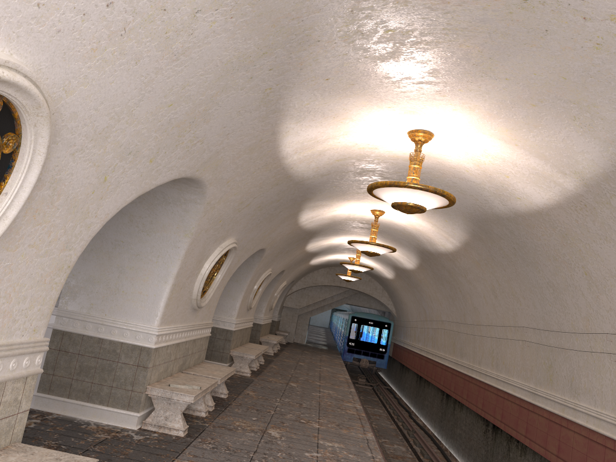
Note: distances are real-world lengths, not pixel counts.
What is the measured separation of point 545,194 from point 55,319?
6101mm

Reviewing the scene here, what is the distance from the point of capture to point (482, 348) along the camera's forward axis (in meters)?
11.6

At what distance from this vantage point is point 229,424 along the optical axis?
753 cm

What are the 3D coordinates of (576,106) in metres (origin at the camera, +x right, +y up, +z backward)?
(2.24, 1.04, -4.45)

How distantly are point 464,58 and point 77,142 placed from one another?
3009mm

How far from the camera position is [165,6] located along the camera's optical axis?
2849mm

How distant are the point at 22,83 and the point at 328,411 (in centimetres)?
875

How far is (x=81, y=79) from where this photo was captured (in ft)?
9.37

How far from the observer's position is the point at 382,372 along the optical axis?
28.5 m

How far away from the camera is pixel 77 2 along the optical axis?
243cm

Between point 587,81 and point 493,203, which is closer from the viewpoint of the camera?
point 587,81

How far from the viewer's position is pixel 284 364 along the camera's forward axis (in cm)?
1637

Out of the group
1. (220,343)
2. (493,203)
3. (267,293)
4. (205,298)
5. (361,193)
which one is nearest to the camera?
(493,203)

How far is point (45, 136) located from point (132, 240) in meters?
3.90

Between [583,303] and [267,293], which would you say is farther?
[267,293]

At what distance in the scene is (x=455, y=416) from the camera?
1332 centimetres

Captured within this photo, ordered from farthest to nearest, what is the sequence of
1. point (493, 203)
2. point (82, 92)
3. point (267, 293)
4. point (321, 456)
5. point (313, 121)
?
point (267, 293) > point (493, 203) > point (321, 456) > point (313, 121) > point (82, 92)

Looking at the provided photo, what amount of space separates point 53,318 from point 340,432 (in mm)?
4550

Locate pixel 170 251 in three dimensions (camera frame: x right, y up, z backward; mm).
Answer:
(-1688, -247, -6551)

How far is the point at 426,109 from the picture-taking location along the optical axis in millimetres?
5473

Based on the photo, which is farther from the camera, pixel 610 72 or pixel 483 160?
pixel 483 160

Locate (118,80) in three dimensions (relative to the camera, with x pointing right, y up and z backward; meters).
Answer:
(-1.10, 0.87, -3.11)

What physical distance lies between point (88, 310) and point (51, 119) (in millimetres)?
4408
